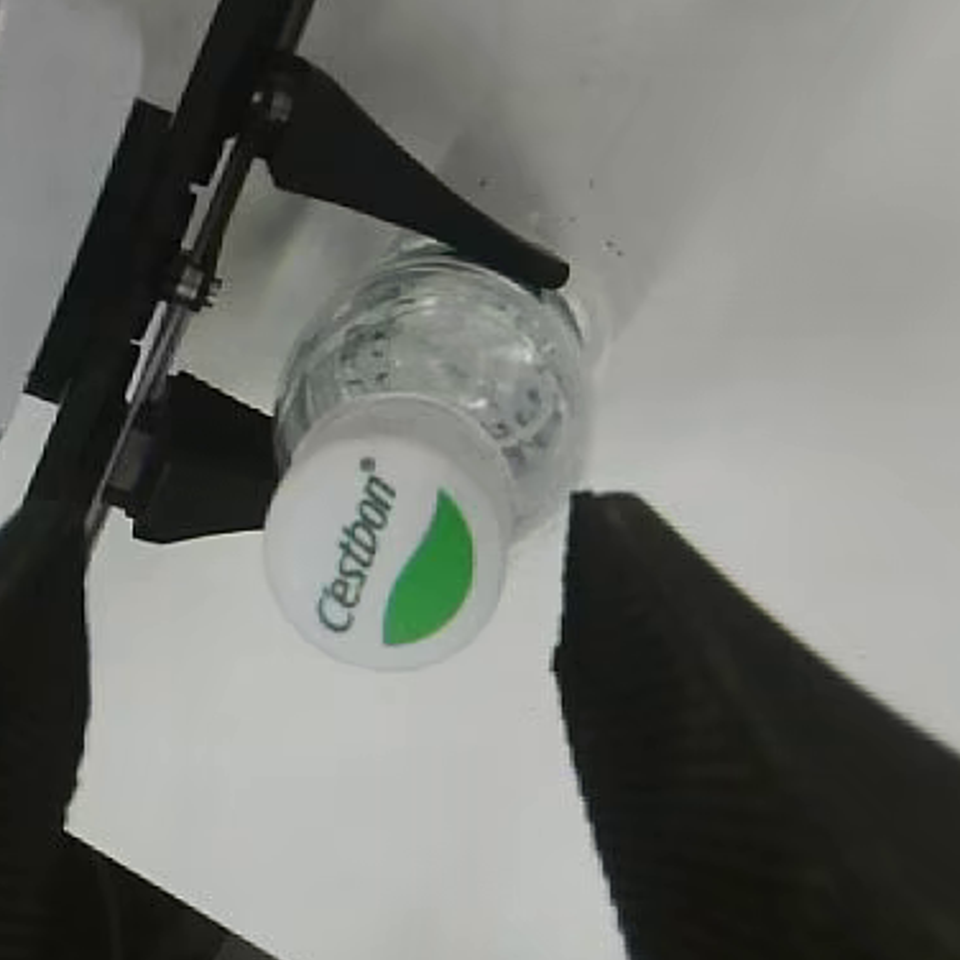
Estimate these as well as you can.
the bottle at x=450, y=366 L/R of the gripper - right
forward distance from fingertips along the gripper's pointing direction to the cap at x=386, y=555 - 3.3 cm
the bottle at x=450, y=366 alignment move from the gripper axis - 2.3 cm right and 2.3 cm down
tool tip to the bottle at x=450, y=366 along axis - 9.7 cm
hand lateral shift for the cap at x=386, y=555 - 0.8 cm right
